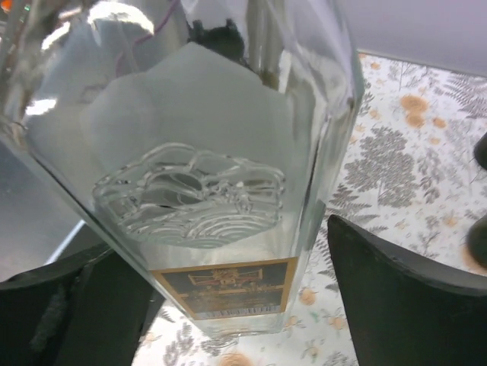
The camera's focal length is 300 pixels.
in the picture, is the brown label located at (202, 291) down or up relative to the bottle located at (188, 123)? -> down
Which is it for the bottle located at (188, 123) to reach the brown label located at (202, 291): farther from the camera, or closer to it? -> farther
In this photo, is the brown label located at (202, 291) on the right or the left side of the gripper? -> left
